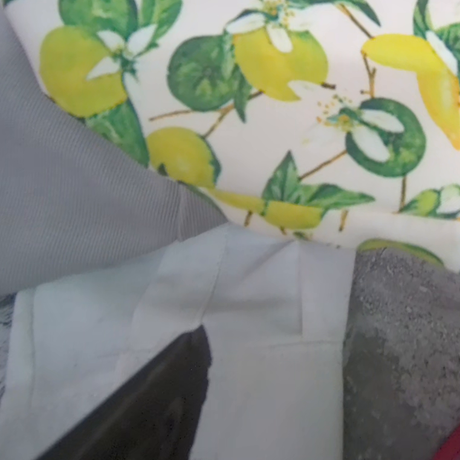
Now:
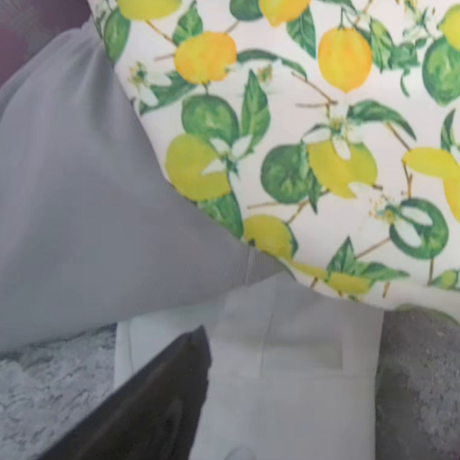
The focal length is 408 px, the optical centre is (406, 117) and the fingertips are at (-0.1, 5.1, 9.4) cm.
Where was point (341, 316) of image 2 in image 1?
[301, 273]
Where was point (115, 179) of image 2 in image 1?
out of view
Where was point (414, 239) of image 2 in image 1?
[380, 151]
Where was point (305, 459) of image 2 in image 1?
[255, 446]
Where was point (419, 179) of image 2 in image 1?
[384, 73]
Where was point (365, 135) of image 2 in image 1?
[311, 20]
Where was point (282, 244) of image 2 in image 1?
[200, 167]
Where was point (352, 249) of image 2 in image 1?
[295, 168]
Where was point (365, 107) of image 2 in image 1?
out of view
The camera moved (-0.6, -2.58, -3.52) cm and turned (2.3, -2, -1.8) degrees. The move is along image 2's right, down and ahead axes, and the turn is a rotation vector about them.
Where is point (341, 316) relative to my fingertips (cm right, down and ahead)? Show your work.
In image 1: (301, 273)
Lens distortion: small
Without the rotation = (301, 273) rotated by (-2.3, 2, 1.8) degrees = (309, 287)
Disparity in x = 309 - 341 = -32 px
Pixels from centre = 309 - 406 = -97 px
Depth = (focal length × move right - pixels from centre × move ahead) / disparity = (408 × (-0.6) - (-97) × (-3.52)) / (-32) = (-244.8 - 341.44) / (-32) = -586.24 / (-32) = 18.3 cm
Right of the camera ≈ -3.0 cm
Down from the camera ≈ 8.4 cm
Offset = (right, down, depth) - fingertips = (-3.0, 8.4, 18.3) - (-0.1, 5.1, 9.4) = (-2.9, 3.3, 8.9) cm
Is that point where the fingertips would close? no
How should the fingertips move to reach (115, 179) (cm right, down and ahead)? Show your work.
In image 1: out of view, so can't triangulate
Depth by eye ≈ 17.1 cm
Right of the camera ≈ -12.2 cm
Down from the camera ≈ 2.4 cm
Offset = (right, down, depth) - fingertips = (-12.2, 2.4, 17.1) - (-0.1, 5.1, 9.4) = (-12.1, -2.7, 7.7) cm
Is that point where the fingertips would close? no
